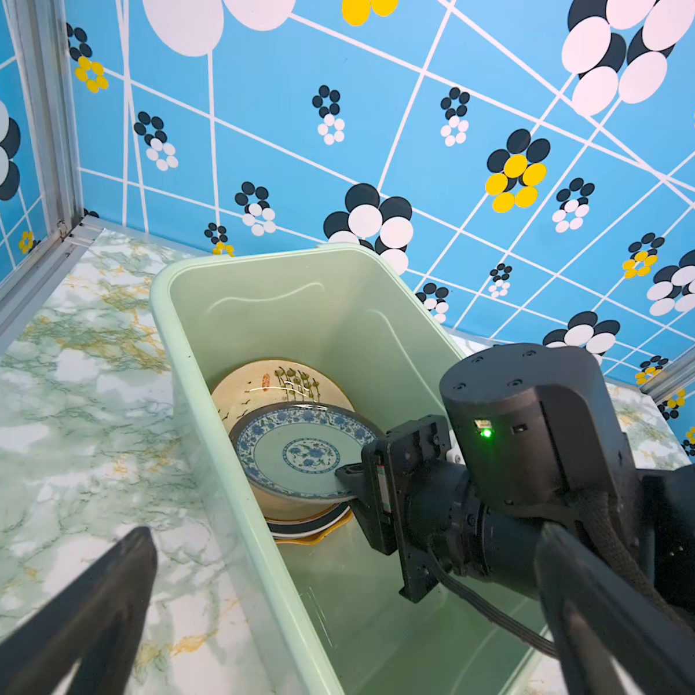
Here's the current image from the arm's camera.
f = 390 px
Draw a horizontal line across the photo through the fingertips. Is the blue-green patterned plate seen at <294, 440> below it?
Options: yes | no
no

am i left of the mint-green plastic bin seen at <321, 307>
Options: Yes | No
No

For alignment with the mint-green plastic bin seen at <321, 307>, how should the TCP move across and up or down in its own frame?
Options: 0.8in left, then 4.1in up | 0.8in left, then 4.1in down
0.8in left, then 4.1in down

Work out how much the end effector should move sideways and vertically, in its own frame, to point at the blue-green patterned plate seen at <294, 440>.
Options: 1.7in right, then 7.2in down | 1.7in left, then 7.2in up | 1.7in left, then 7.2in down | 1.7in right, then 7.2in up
1.7in left, then 7.2in down

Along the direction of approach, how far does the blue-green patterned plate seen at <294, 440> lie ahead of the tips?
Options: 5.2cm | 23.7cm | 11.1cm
23.7cm

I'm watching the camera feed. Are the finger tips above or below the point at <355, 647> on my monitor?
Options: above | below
above

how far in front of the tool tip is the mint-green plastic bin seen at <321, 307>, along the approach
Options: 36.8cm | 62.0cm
36.8cm

